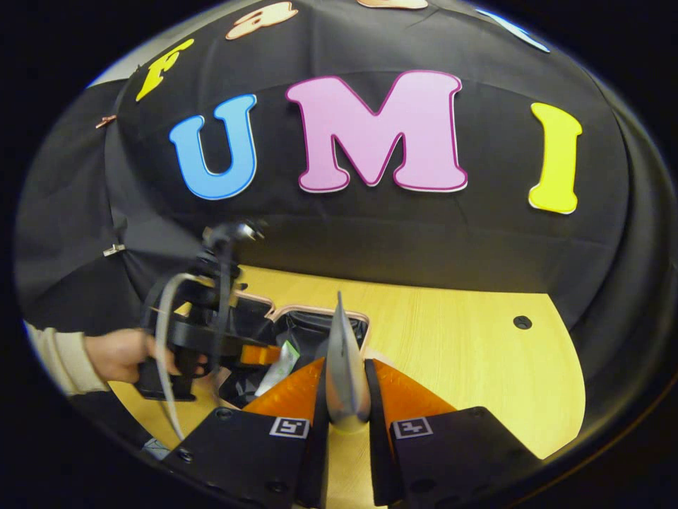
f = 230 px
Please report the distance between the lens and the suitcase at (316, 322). 0.499 m
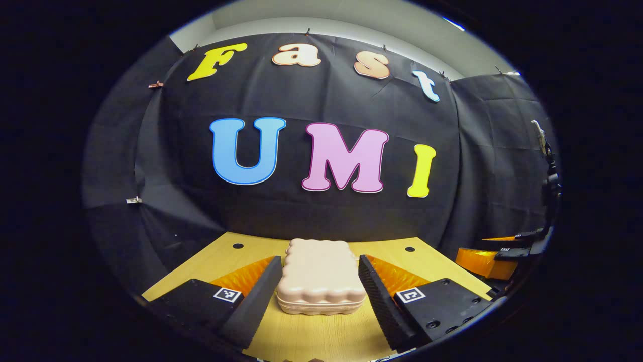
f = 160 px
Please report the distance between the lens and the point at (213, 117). 0.568 m
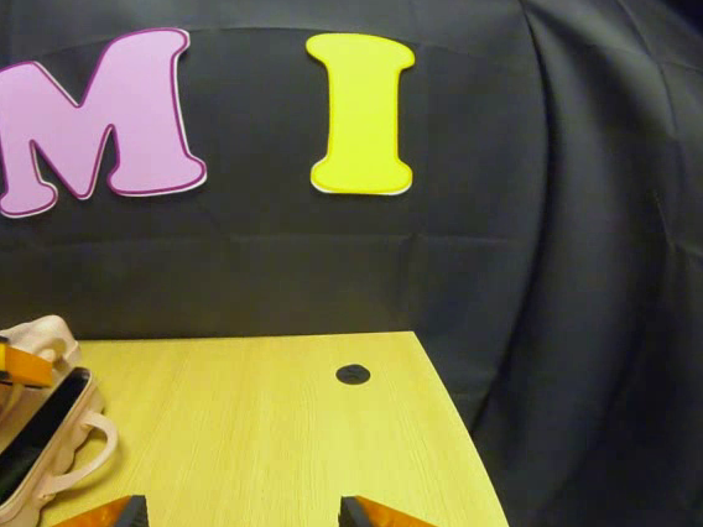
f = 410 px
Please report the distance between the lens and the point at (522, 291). 0.789 m
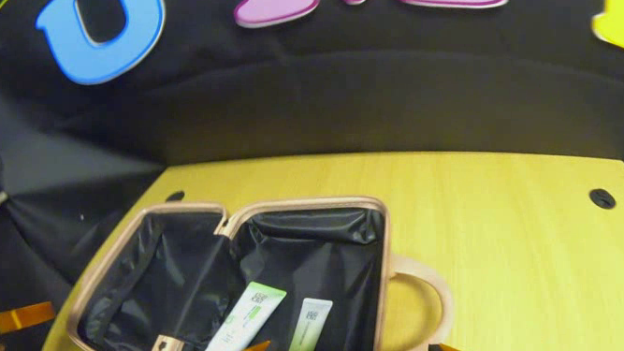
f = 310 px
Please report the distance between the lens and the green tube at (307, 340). 0.287 m
